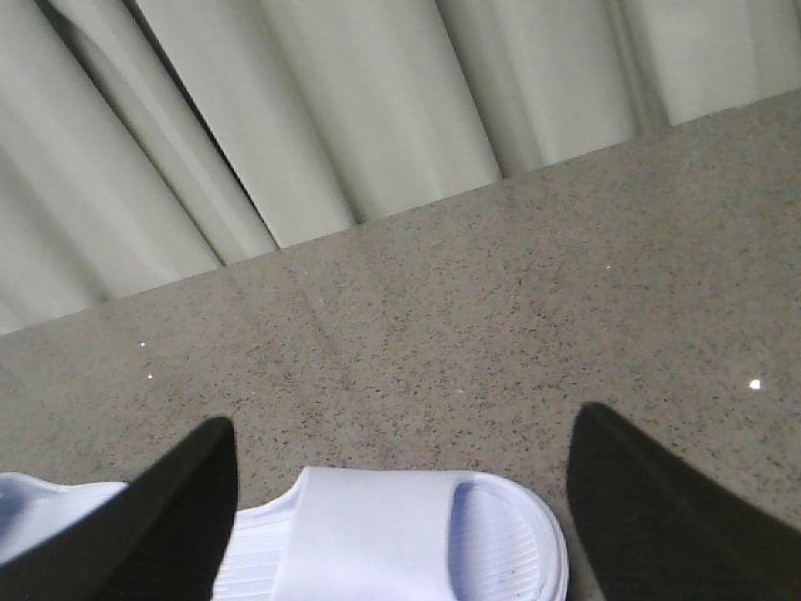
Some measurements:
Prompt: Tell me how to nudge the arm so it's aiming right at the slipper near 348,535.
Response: 2 centimeters to the left and 13 centimeters down

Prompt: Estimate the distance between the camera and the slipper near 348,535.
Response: approximately 28 centimeters

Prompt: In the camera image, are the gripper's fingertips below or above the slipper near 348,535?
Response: above

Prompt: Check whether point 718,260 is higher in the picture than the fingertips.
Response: yes

